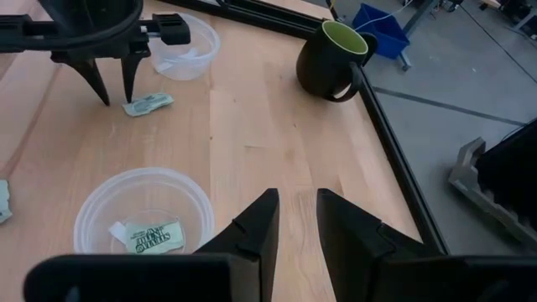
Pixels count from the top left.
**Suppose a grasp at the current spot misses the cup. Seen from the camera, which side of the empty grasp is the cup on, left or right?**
right

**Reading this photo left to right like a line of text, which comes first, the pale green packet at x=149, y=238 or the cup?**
the pale green packet

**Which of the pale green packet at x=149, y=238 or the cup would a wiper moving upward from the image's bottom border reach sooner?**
the pale green packet

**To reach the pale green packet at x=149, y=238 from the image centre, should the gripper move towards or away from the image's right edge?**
away from

